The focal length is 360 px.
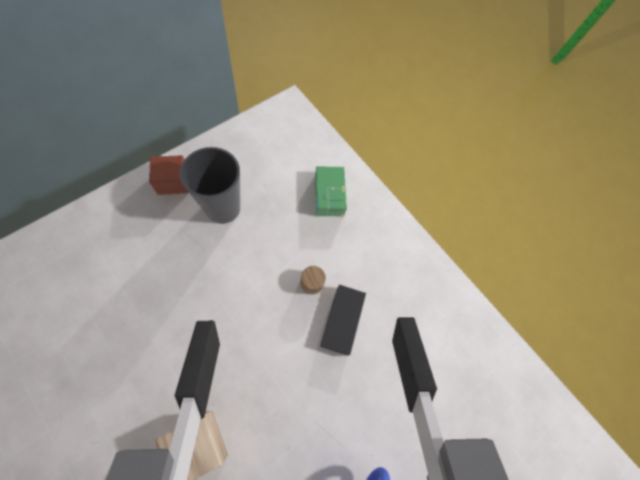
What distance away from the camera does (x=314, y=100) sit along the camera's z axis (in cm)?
155.2

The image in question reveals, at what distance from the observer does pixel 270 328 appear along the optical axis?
0.440 metres

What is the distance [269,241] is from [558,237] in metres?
1.378

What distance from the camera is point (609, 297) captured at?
4.438 feet

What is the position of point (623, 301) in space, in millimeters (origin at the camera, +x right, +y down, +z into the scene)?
(1132, 229, 1352)

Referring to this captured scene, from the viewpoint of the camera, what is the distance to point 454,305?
0.471 m

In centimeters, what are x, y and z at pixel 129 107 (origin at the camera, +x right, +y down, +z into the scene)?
(-36.9, -25.7, 70.2)

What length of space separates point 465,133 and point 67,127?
56.64 inches

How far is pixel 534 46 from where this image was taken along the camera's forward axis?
1.799 m

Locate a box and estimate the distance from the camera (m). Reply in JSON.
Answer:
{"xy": [330, 191], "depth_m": 0.483}

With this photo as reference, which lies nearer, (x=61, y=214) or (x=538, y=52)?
(x=61, y=214)

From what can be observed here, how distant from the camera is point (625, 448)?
116.9 centimetres

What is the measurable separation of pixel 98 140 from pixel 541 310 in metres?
1.445

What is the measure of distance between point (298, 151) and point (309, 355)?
11.29 inches

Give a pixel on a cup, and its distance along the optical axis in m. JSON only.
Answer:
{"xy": [213, 180], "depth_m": 0.463}

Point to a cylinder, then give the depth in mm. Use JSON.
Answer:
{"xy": [312, 280], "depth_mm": 436}

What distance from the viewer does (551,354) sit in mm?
1255

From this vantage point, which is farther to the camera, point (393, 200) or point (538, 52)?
point (538, 52)

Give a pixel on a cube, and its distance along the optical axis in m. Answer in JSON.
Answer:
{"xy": [204, 447], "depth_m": 0.347}

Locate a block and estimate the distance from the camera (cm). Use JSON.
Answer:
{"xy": [343, 320], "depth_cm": 43.2}

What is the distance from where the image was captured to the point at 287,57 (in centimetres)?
162.4
